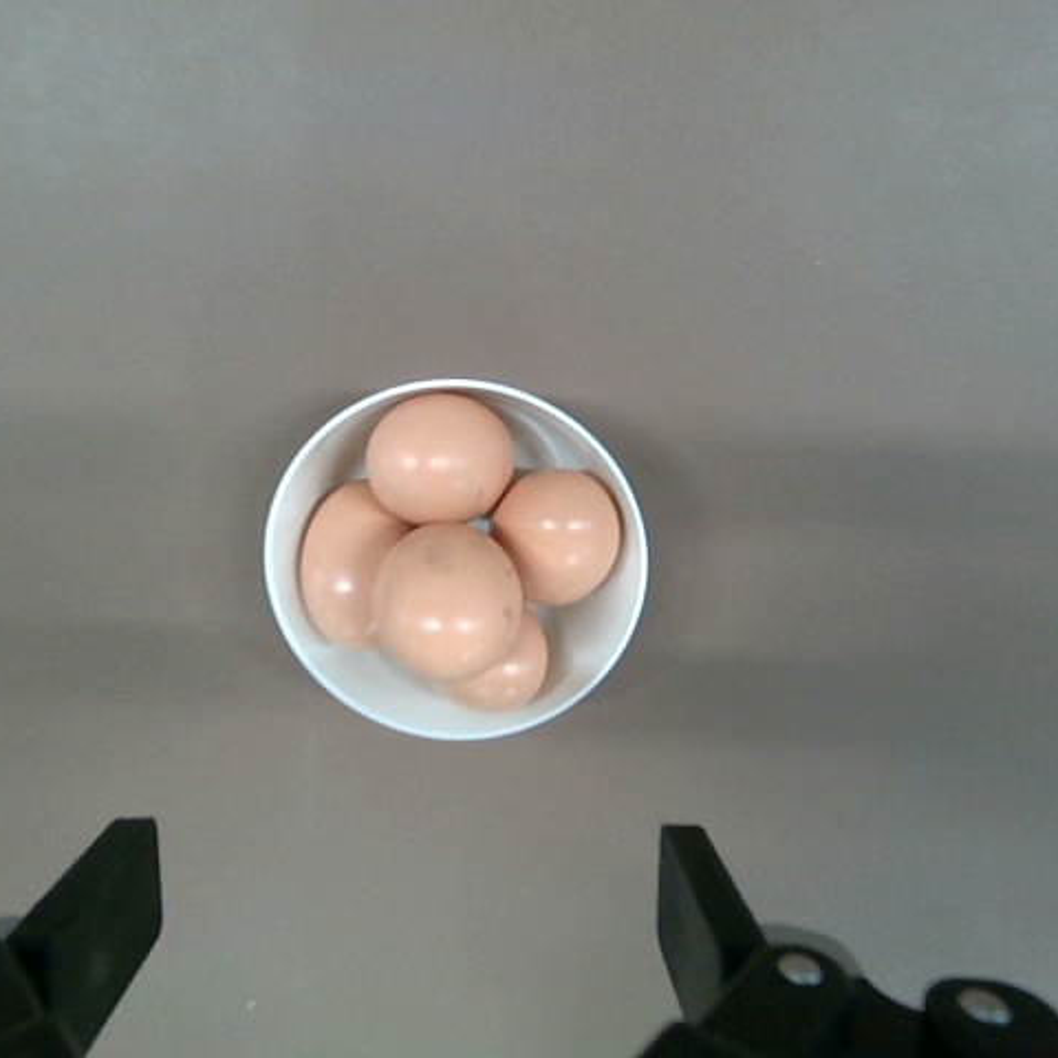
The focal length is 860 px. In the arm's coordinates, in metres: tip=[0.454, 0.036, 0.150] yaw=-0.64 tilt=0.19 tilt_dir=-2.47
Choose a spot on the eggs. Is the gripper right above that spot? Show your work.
Eggs: at (446, 600)
Spot straight below the gripper: (443, 670)
Error right in the image ≈ 0.001 m
Error up in the image ≈ 0.021 m
Image right, in the arm's axes = (cos(yaw), sin(yaw)) = (cos(-0.64), sin(-0.64)) = (0.802, -0.597)
Image up, in the arm's axes = (-sin(yaw), cos(yaw)) = (0.597, 0.802)
Move = error right · image right + error up · image up = 0.001 · (0.802, -0.597) + 0.021 · (0.597, 0.802) = (0.013, 0.016) m
Goal = tip + move = (0.454, 0.036) + (0.013, 0.016) = (0.467, 0.052) m
Distance to move = √(0.013² + 0.016²) = 0.021 m
Lined up (within 0.02 m)? 0.021 ≥ 0.02, so no
